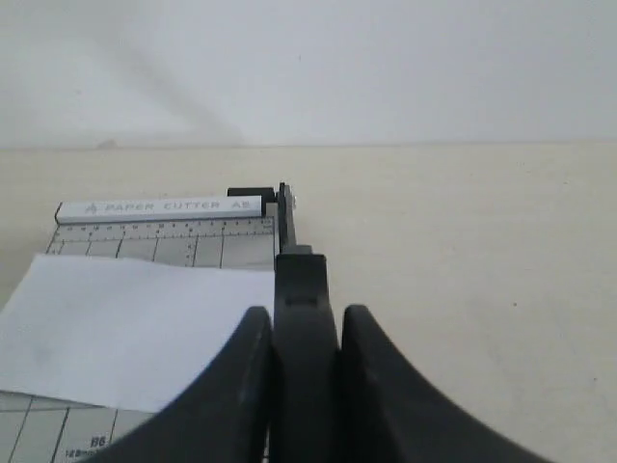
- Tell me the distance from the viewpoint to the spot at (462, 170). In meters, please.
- 0.501 m
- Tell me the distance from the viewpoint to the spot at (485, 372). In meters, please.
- 0.327 m
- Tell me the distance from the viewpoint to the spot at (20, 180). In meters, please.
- 0.480 m
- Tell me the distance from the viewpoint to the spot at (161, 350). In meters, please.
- 0.296 m
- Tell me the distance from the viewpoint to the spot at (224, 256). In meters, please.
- 0.355 m
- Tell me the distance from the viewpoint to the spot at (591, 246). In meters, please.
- 0.419 m
